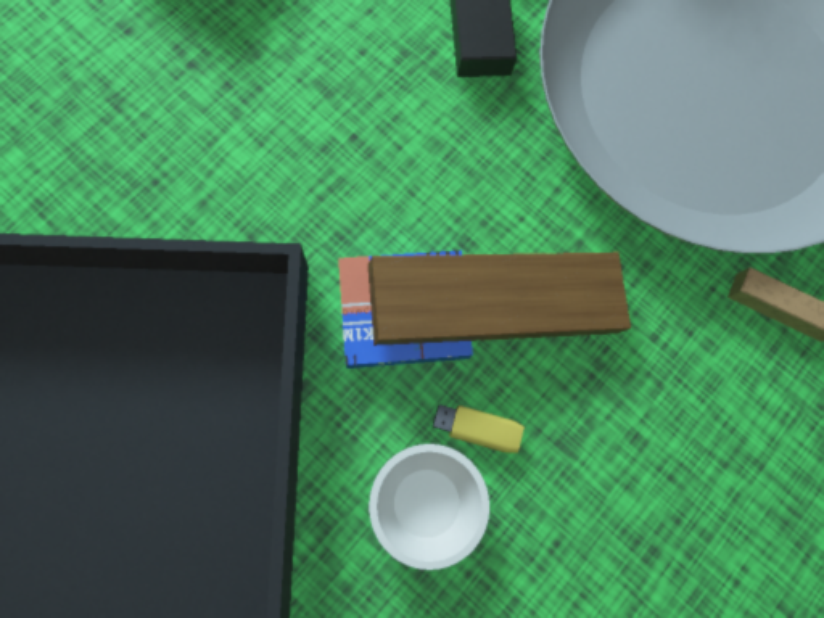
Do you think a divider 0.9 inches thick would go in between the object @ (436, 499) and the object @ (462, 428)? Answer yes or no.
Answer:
No
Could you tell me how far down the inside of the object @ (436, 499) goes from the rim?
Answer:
About 0.7 inches
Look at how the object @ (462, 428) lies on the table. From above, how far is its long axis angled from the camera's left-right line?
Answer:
About 16°
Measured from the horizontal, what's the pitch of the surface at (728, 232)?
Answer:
About 27°
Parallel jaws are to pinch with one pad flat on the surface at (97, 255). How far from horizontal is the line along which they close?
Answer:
About 1°
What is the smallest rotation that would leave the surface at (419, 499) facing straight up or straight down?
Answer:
About 0°
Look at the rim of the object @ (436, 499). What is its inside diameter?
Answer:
About 2.1 inches
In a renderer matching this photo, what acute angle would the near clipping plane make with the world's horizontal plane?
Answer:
About 13°
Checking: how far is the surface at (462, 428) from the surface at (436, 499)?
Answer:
About 1.6 inches
